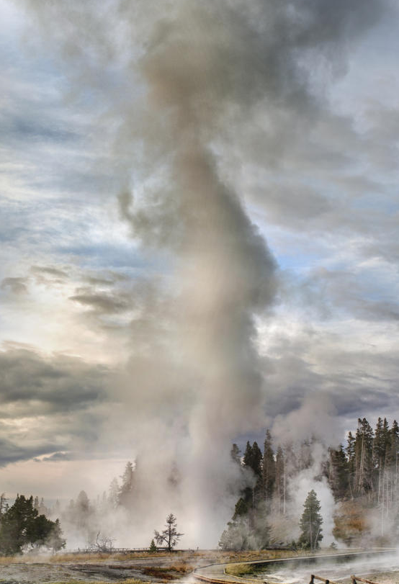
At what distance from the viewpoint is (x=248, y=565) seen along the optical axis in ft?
240

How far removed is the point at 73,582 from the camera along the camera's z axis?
58.1 meters

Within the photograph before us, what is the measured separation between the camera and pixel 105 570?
229ft

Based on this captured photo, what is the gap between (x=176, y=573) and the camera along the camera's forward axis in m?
74.9

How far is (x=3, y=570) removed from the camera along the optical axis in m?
66.0

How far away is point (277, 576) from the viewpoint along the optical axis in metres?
63.6

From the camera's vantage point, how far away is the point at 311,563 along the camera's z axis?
7362cm

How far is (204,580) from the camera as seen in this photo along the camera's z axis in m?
56.7

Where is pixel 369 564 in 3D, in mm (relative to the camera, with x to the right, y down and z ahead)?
(16658, 26966, 66700)

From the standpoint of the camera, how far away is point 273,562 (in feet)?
248
